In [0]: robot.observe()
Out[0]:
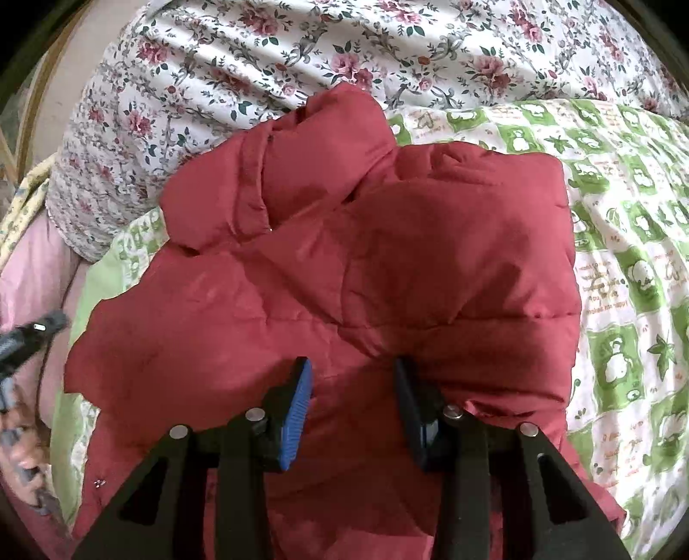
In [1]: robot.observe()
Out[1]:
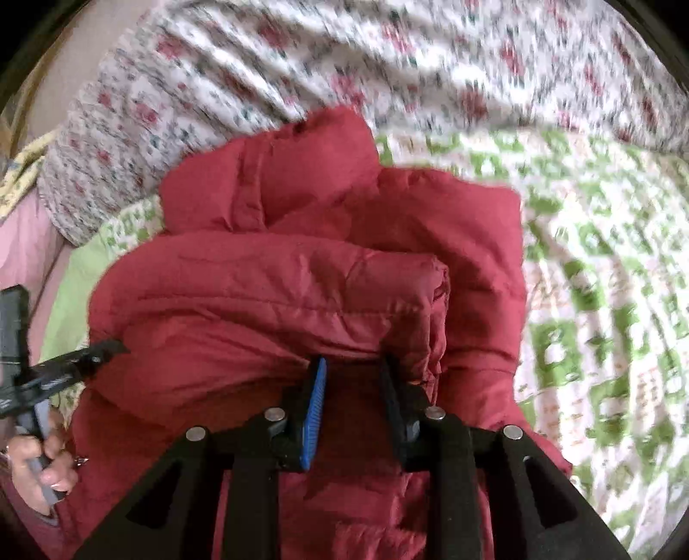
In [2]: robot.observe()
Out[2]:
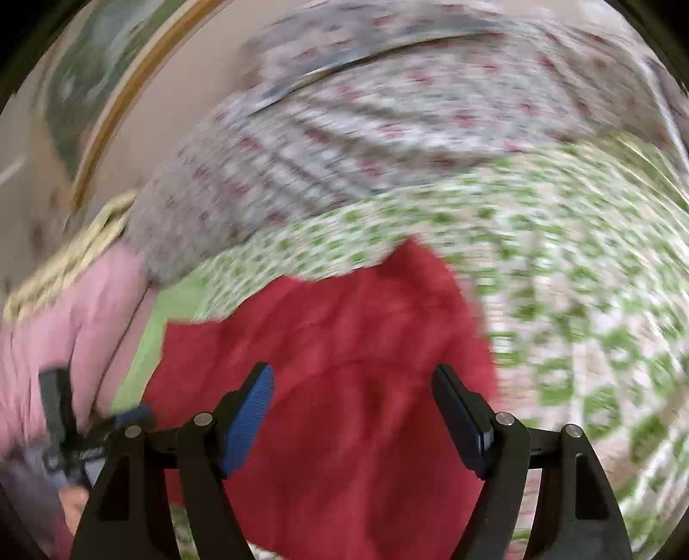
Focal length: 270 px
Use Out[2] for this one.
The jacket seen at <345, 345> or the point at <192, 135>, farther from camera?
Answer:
the point at <192, 135>
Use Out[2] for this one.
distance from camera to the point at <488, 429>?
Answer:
6.4 cm
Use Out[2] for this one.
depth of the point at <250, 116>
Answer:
41.5 cm
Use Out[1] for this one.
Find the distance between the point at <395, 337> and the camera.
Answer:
10.7 cm
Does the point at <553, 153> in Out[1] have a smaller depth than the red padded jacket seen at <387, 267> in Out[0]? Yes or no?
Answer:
no
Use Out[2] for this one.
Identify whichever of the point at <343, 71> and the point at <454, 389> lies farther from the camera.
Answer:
the point at <343, 71>
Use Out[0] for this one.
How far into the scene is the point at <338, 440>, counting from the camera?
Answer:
9.8 cm
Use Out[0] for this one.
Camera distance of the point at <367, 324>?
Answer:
12.3 cm
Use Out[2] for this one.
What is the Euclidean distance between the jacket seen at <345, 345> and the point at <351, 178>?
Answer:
38.4 cm
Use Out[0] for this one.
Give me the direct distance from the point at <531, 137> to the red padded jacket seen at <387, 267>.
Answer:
19.7 cm
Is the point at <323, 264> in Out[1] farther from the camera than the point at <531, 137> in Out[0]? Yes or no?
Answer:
no
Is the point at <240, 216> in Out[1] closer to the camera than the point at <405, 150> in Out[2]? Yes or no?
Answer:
yes
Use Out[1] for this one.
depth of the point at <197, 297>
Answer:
12.4 cm
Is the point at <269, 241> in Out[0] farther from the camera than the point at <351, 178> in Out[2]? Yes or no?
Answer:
no
